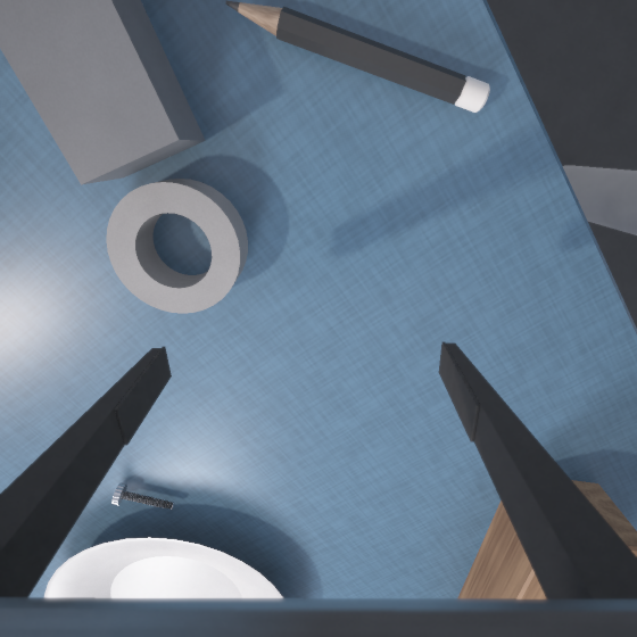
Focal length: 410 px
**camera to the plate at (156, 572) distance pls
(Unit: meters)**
0.272 m.

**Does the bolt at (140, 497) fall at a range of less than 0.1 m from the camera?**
Nope.

